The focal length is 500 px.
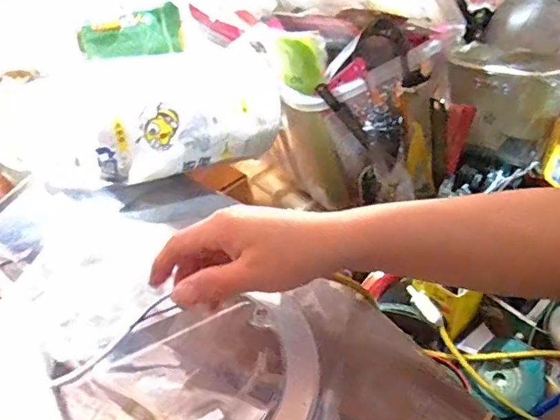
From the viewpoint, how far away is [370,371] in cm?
40.9

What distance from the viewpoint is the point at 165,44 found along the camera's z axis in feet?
2.054

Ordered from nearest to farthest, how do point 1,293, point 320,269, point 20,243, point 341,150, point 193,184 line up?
point 320,269
point 1,293
point 20,243
point 193,184
point 341,150

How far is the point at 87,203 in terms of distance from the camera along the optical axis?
543 millimetres

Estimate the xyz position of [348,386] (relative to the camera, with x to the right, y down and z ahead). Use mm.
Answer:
(56, 142, 398)

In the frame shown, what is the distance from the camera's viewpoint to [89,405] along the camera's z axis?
1.282ft

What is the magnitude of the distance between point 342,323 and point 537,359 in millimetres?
298

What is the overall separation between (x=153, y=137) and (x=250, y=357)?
0.781ft

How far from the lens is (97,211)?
538mm

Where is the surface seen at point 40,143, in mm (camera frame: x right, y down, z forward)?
(-258, -73, 606)

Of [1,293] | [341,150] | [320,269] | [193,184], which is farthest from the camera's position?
[341,150]

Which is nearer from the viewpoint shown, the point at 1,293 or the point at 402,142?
the point at 1,293

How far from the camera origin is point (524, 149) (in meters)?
0.642

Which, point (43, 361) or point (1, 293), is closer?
point (43, 361)

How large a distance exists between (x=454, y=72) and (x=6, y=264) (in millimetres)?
544

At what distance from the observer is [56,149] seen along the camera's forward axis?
595mm

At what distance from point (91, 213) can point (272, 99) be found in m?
0.230

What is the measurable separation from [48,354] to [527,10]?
2.393 feet

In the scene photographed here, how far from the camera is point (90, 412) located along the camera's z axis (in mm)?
386

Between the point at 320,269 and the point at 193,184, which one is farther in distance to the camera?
the point at 193,184

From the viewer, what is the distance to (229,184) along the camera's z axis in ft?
2.419

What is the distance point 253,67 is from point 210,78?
53 mm

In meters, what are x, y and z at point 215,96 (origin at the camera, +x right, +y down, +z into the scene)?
(-0.065, -0.124, 0.564)
